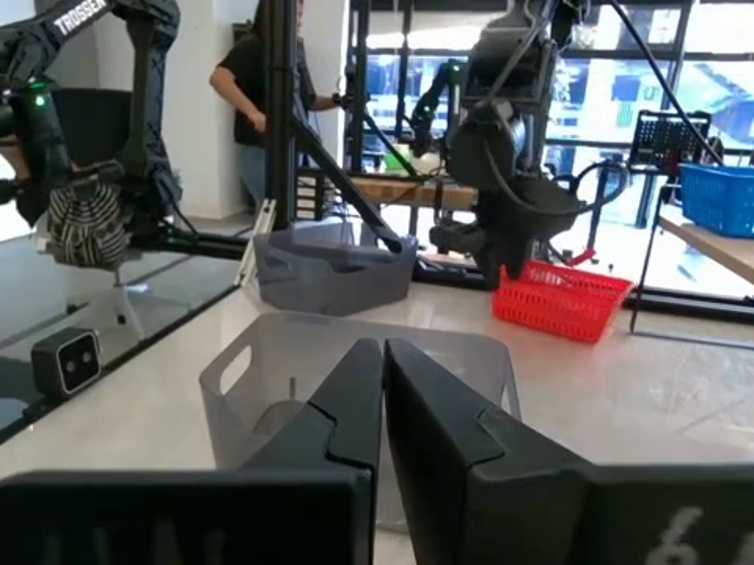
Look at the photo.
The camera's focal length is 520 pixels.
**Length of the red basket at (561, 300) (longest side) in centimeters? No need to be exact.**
13cm

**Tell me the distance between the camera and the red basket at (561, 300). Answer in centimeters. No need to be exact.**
60cm

